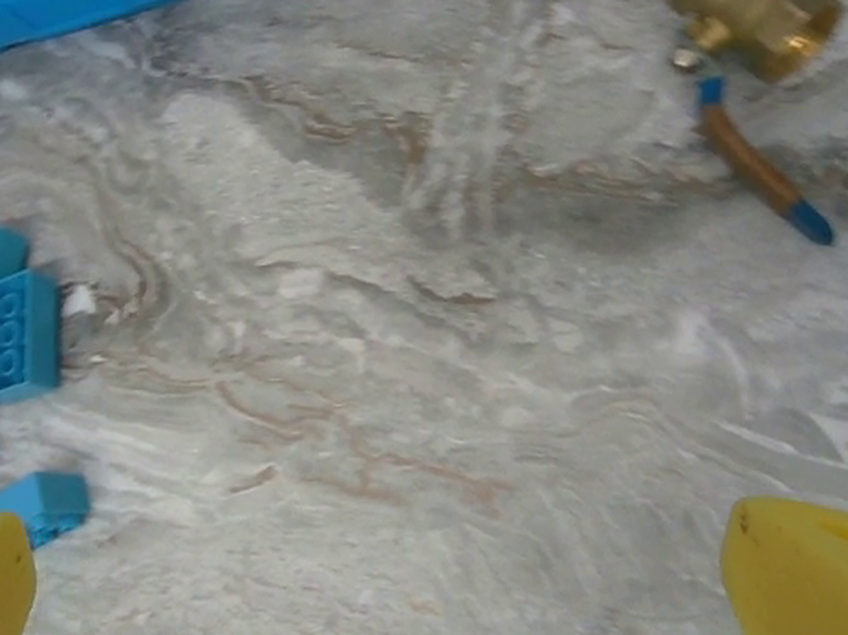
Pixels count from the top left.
Operator: Would the blue brick at (22, 308) have to move leftward in the picture to reach its centre?
Robot: No
Operator: A vertical line sweeps across the photo from left to right. Which does it reach last, the blue brick at (22, 308) or the brass fitting?
Robot: The brass fitting
Operator: After a 90-degree clockwise rotation of the image, is the brass fitting positioned above or below the blue lego at (50, 500)?
Robot: Below
